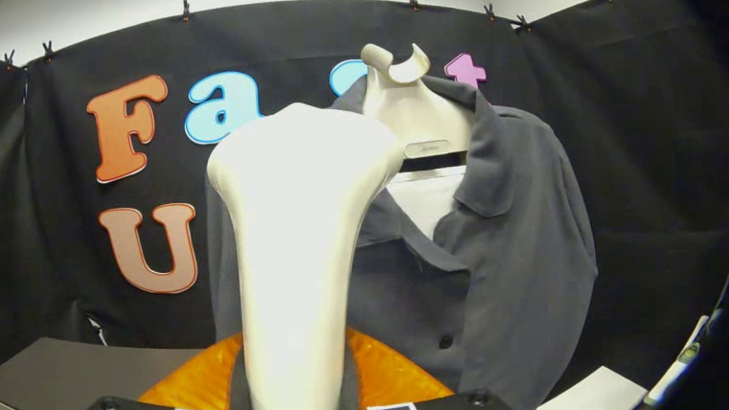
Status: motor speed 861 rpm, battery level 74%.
Checking: how far is the plain dark grey buttoned shirt at (508, 255) from my camera right now in centimeters?
about 29 centimeters
the depth at the spot at (297, 265) in centimeters?
about 10 centimeters
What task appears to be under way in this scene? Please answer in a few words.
Handling a garment on a hanger
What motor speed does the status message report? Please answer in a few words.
861 rpm
How distant is the plain dark grey buttoned shirt at (508, 255) from the spot at (297, 265) in centimeters?
about 25 centimeters
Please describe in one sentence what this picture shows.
A dark grey shirt on a cream-coloured hanger is seen in front of a black curtain decorated with colourful letters, with a smooth white object in the foreground.
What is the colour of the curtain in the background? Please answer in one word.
Black
